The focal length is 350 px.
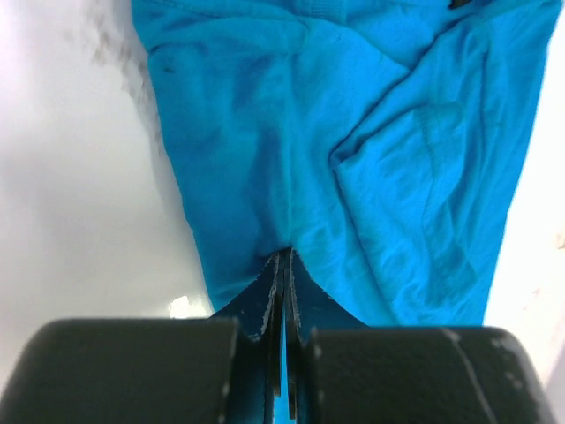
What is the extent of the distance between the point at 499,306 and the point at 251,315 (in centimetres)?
34.8

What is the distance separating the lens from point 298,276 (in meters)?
0.110

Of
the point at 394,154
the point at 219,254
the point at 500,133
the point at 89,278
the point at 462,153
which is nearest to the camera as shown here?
the point at 89,278

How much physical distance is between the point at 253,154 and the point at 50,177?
0.062m

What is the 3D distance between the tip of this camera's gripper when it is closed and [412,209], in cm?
7.8

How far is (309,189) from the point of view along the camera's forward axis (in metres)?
0.143

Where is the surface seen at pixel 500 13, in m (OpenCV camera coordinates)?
(0.115, -0.107, 0.184)

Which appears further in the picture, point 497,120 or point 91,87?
point 497,120

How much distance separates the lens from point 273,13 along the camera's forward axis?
112 millimetres

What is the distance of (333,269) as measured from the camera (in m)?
0.169

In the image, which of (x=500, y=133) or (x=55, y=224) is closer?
(x=55, y=224)

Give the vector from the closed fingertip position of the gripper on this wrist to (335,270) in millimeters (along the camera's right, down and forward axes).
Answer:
(25, 9, 21)

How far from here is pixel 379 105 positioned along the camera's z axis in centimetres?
15.3

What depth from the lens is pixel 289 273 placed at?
0.374 feet

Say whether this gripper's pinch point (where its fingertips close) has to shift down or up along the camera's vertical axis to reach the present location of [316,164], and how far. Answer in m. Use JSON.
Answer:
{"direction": "up", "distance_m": 0.039}

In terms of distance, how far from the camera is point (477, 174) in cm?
19.8

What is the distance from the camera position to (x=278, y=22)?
112 millimetres

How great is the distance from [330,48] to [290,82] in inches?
0.87

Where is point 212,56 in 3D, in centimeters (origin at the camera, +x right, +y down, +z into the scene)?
(-2.3, -4.9, 10.7)

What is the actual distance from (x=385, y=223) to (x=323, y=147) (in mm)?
56

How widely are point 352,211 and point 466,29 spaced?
11.1cm

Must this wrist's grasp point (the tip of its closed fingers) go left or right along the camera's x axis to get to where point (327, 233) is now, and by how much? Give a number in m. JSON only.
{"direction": "right", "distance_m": 0.020}

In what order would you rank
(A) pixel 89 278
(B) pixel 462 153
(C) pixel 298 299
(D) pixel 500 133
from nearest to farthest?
(C) pixel 298 299 < (A) pixel 89 278 < (B) pixel 462 153 < (D) pixel 500 133

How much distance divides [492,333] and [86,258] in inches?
4.43

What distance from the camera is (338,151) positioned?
146 mm

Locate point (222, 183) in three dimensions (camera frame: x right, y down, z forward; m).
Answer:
(-0.023, -0.011, 0.124)

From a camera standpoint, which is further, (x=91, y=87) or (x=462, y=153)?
(x=462, y=153)
